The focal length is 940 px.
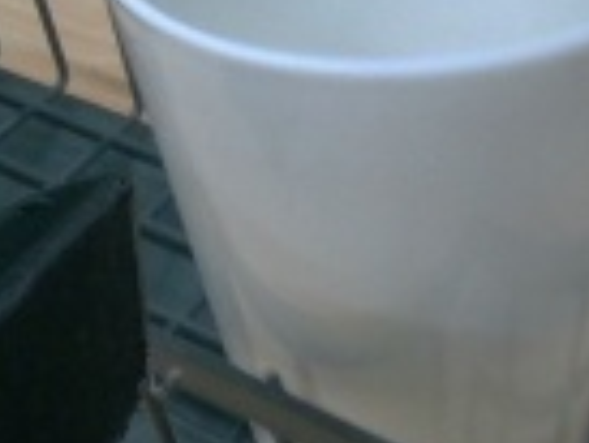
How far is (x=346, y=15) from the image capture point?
0.155 metres

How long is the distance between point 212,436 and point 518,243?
0.119 meters

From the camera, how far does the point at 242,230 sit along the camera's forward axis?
113 millimetres

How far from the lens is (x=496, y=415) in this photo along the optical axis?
12.7cm

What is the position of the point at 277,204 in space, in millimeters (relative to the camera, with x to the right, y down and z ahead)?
(-1, -2, 105)

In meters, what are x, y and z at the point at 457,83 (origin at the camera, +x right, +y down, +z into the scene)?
(0.015, -0.013, 0.085)

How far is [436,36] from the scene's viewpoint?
15.8 centimetres

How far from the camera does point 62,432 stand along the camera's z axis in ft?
0.262

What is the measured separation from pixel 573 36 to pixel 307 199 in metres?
0.033

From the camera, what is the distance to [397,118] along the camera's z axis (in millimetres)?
89

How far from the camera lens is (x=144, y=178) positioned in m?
0.249

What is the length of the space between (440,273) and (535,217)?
0.042 ft

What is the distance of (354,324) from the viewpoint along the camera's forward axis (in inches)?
4.55

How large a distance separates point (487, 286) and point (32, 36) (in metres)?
0.301

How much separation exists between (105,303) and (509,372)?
2.29 inches

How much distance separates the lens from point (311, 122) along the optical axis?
0.301ft

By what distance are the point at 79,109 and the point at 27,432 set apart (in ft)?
0.652

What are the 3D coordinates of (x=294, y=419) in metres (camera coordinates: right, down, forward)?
(0.001, 0.024, 0.118)
